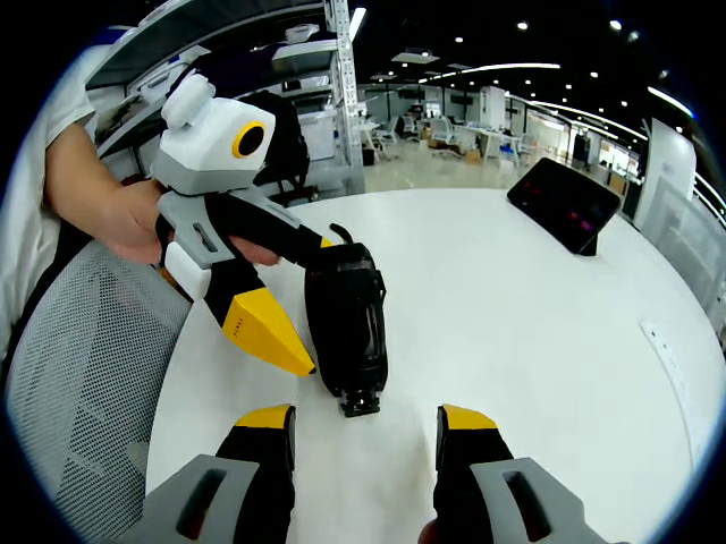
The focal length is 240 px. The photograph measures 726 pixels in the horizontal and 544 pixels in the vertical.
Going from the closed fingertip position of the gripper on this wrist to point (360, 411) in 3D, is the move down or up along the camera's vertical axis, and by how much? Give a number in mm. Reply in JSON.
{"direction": "down", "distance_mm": 23}

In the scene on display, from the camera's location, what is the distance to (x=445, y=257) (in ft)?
0.947

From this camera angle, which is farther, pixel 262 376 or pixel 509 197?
pixel 509 197

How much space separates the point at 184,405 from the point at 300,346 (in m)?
0.163

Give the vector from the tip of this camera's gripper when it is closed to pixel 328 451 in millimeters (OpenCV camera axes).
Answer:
(-29, 48, 7)

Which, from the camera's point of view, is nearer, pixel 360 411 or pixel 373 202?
pixel 360 411

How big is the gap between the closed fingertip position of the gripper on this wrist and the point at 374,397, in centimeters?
2.6

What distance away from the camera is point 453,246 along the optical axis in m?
0.307

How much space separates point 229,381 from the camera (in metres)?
0.177

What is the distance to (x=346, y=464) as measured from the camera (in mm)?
125

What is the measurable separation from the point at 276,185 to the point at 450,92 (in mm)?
5598

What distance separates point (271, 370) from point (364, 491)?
12.4 centimetres

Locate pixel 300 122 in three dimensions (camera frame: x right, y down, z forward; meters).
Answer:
(-0.307, -0.765, 0.893)

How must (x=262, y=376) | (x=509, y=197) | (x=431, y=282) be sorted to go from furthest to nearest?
1. (x=509, y=197)
2. (x=431, y=282)
3. (x=262, y=376)

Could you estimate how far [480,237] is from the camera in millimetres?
322

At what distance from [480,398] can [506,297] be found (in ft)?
0.399

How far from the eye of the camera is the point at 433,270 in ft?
0.890

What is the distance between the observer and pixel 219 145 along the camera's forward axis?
9.7cm

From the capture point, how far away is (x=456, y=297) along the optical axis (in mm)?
234

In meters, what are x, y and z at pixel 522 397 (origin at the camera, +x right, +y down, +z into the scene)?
(0.121, 0.085, 0.143)

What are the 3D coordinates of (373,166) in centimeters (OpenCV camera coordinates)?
(11.9, -189.9, 340.9)

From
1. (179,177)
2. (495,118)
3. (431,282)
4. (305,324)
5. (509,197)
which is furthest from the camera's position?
(495,118)

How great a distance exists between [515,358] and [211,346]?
29.0 cm

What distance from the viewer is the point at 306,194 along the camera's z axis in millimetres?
950

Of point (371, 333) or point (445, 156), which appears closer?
point (371, 333)

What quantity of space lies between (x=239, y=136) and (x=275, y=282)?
197 millimetres

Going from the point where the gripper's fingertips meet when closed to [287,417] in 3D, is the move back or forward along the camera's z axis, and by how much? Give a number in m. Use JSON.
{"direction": "back", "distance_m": 0.036}
